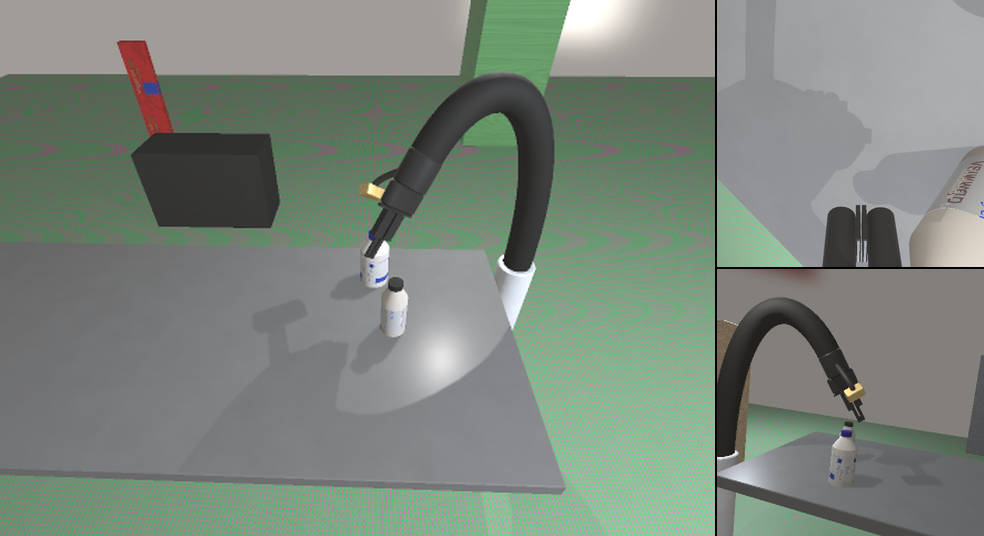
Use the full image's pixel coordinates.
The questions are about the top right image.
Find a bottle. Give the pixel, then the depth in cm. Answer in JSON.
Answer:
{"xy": [974, 214], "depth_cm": 18.4}

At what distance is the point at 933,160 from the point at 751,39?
8.32 inches

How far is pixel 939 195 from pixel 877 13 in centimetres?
13.8

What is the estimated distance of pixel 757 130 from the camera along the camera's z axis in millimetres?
400

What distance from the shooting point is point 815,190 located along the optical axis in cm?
38.7

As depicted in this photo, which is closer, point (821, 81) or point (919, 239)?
point (919, 239)

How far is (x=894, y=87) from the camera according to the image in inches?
10.66

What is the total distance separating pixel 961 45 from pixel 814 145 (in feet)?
0.59

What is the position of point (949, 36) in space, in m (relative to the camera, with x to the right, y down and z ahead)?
(0.066, -0.065, 0.230)

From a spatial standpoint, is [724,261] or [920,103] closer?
[920,103]

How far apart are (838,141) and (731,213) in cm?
188.5

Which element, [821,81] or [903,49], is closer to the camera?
[903,49]

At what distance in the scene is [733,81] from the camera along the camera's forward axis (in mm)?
386

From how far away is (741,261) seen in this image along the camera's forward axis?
2.25m

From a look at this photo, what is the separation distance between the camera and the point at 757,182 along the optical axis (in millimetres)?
450

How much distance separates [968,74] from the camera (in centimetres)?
23.4

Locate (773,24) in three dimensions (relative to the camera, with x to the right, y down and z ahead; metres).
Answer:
(-0.071, -0.101, 0.314)

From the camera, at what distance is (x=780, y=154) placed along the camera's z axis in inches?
15.59
